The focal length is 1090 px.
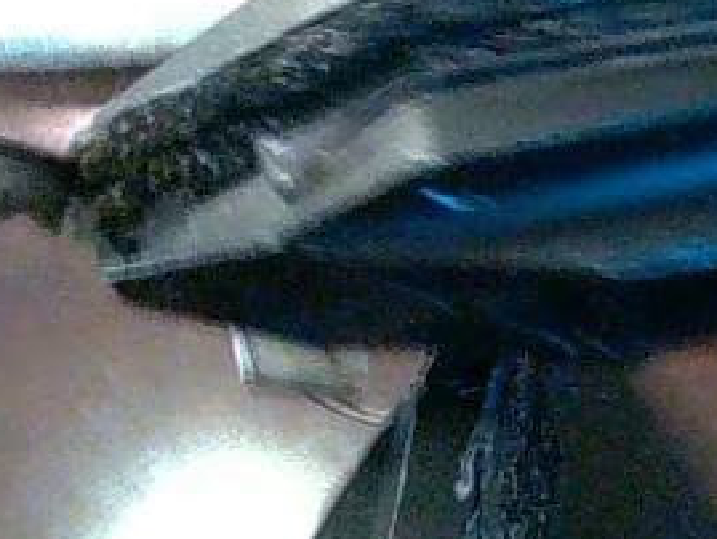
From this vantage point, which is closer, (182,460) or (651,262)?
(651,262)

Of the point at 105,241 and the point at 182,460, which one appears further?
the point at 182,460

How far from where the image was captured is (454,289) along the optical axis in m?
0.08

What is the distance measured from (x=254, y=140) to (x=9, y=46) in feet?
1.26

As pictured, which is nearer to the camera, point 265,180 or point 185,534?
point 265,180

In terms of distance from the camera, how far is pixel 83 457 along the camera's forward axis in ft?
1.09

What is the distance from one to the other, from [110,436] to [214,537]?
0.168 feet

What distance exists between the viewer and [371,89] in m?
0.09

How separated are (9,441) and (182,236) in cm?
27.2

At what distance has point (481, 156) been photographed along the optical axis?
7.7 centimetres

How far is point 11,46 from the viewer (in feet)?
1.47

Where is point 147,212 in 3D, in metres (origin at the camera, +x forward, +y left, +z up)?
(0.095, 0.017, 0.005)

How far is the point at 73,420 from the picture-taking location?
34.3 centimetres

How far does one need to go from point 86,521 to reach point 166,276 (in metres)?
0.25

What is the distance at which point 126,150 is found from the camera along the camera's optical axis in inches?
3.56

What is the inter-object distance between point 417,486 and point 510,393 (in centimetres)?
1.0

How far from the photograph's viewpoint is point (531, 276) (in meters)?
0.08

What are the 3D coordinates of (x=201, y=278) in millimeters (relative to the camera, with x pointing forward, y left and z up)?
(90, 12, -1)

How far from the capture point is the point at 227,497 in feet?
1.01

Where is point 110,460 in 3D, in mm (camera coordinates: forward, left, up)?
(329, 69, -54)
